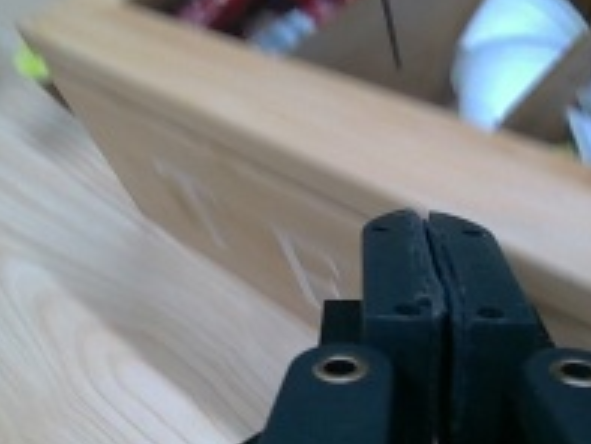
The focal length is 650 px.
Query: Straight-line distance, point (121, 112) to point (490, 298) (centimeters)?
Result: 14.8 centimeters
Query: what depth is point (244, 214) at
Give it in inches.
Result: 7.2 inches
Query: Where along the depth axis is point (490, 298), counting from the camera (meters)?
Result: 0.077 meters
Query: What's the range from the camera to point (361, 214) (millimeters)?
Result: 132 millimeters
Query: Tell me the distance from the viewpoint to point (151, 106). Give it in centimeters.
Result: 17.6 centimeters
